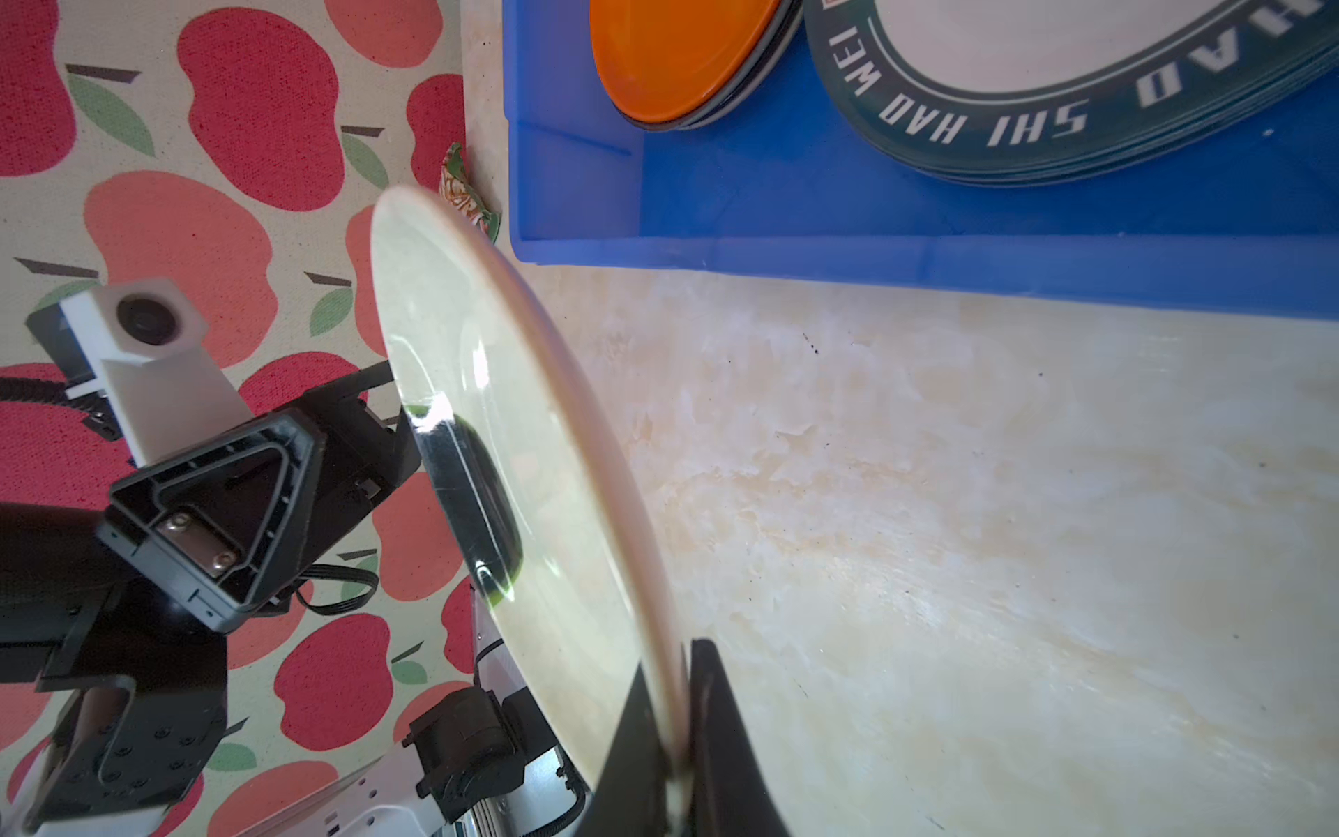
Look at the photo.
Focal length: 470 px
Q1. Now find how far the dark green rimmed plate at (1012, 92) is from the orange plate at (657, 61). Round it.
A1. They're about 7 in apart.

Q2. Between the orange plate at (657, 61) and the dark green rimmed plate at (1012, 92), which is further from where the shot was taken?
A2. Farther: the orange plate

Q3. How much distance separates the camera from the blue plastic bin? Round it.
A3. Maybe 11 in.

